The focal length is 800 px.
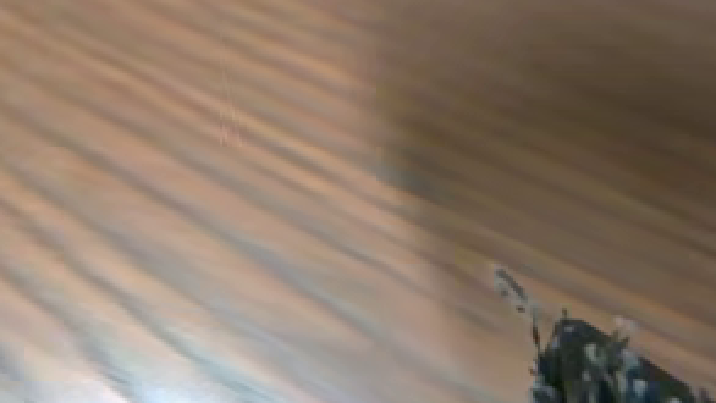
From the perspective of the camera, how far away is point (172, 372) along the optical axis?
20.3cm

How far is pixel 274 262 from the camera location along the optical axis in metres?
0.204

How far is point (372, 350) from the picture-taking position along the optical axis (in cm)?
20.0

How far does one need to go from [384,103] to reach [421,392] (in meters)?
0.070

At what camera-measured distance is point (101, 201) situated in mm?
210

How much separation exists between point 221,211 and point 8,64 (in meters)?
0.079

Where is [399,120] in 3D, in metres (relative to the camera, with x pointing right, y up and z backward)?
(0.010, 0.021, -0.204)

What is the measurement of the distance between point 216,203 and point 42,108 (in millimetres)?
59

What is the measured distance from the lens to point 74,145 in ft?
0.696

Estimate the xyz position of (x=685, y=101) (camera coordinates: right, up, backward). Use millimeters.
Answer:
(75, 24, -199)

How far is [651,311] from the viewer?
19.5 cm

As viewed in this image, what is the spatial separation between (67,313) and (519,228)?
0.387ft

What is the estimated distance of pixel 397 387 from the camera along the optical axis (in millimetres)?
198

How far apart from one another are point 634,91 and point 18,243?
0.163 meters

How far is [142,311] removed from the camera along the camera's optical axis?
20.6cm

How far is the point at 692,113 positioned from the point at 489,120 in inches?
1.76

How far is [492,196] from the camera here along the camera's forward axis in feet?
0.658

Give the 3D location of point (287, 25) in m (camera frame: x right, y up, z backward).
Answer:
(-0.019, 0.047, -0.210)
